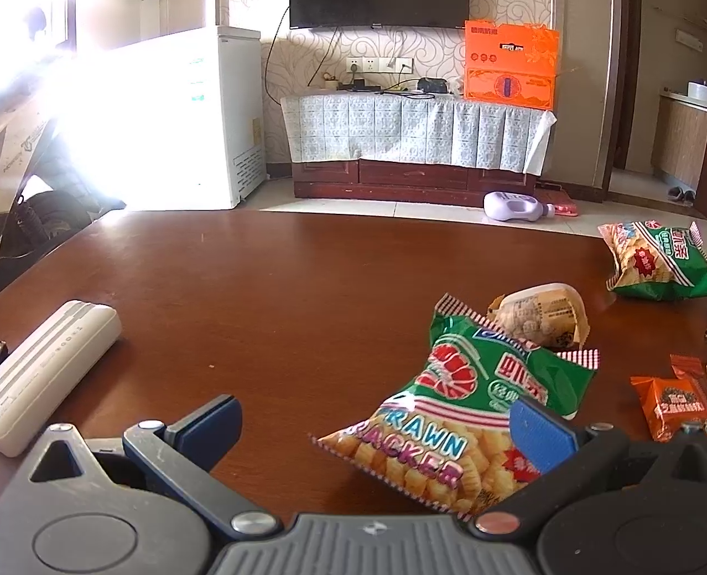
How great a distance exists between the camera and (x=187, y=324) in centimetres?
32.5

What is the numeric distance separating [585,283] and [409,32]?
201.8cm

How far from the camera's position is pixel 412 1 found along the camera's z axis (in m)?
1.728

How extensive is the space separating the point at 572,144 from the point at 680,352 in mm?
2128

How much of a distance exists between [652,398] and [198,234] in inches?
19.65

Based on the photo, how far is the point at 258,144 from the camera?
6.809 ft

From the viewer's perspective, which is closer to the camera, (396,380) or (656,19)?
(396,380)

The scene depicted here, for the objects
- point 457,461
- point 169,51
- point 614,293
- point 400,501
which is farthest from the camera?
point 169,51

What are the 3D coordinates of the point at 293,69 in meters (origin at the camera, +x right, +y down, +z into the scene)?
(-0.347, -1.211, 2.064)

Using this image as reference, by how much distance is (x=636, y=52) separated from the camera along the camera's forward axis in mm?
2495

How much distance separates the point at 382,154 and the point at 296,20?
924mm

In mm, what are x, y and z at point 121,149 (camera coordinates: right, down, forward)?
(-1169, -696, 1763)

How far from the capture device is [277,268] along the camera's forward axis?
16.01 inches

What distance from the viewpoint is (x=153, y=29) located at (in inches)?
77.54

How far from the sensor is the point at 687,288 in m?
0.308

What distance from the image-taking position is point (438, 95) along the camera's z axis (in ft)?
5.927

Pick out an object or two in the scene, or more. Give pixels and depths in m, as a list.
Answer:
- prawn cracker bag [466,405]: 0.182 m
- table [279,299]: 0.356 m

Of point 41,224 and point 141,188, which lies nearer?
point 41,224
